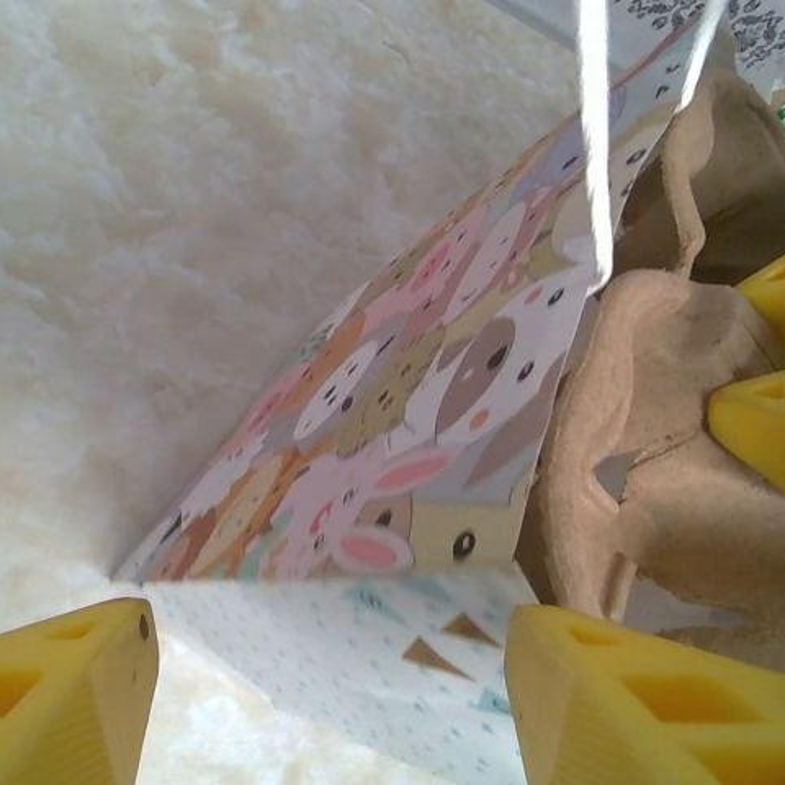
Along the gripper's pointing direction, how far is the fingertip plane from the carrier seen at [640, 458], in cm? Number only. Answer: 7.7
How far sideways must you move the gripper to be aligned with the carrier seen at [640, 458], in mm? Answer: right: 82
